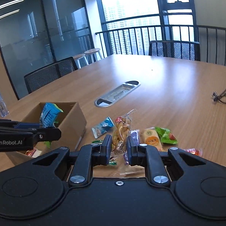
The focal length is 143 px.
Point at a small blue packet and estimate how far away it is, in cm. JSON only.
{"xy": [103, 128], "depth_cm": 39.4}
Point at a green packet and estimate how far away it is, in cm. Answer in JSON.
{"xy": [166, 134], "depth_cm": 32.2}
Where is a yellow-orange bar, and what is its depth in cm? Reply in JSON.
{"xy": [151, 139], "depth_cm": 32.2}
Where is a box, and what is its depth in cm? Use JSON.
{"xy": [73, 119], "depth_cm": 34.9}
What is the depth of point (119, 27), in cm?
228.8
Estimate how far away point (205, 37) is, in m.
1.29
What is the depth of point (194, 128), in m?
0.35
